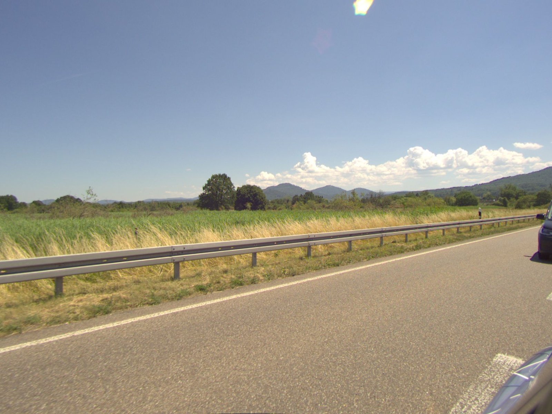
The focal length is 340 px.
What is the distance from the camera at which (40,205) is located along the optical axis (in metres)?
36.7

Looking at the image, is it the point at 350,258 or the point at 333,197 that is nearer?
the point at 350,258

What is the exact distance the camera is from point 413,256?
10.2 meters

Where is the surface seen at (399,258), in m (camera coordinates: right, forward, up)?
(3.34, 9.65, -1.35)

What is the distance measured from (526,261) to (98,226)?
74.5ft

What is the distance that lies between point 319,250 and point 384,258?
79.9 inches

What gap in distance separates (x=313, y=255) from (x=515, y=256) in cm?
585

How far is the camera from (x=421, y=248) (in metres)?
11.9

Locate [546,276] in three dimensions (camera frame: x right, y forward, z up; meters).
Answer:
(5.53, 7.52, -1.37)

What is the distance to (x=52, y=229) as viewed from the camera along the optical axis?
20.6 m

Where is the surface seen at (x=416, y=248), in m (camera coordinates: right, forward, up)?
(4.70, 11.92, -1.34)

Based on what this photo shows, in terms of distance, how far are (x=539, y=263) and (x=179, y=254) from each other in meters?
9.03

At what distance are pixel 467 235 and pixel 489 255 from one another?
6459 mm

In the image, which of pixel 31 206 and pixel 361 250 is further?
pixel 31 206

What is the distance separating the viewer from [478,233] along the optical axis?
1718 centimetres

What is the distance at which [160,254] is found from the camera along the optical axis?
19.9 feet

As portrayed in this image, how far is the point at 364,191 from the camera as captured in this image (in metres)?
72.0

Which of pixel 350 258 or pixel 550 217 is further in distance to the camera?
pixel 550 217

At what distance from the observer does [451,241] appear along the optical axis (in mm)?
14142

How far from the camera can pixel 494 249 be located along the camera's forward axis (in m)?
11.7

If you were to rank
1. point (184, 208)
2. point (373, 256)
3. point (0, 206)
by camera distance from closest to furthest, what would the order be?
point (373, 256) → point (0, 206) → point (184, 208)

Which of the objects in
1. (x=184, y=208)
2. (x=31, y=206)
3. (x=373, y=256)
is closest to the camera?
(x=373, y=256)

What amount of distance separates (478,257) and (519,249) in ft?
9.47
